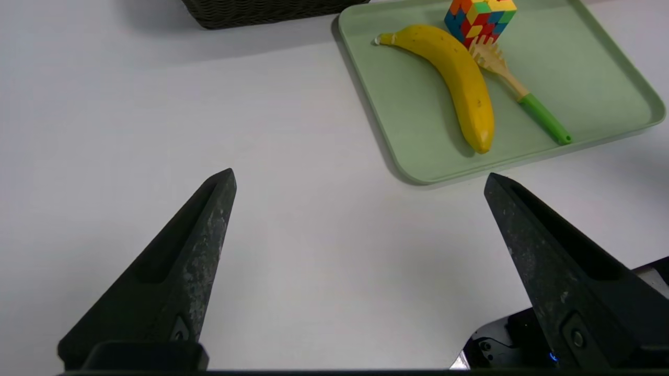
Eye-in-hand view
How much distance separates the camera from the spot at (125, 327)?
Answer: Approx. 6.4 centimetres
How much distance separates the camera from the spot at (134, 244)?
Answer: Approx. 30.5 centimetres
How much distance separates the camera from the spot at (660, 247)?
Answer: Approx. 35.8 centimetres
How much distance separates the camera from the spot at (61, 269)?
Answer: Approx. 29.0 centimetres
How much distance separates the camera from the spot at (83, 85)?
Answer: Approx. 36.6 centimetres
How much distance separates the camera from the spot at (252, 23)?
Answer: Approx. 42.4 centimetres
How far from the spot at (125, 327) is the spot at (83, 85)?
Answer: Approx. 40.8 centimetres
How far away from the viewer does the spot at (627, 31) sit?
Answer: Approx. 50.1 centimetres
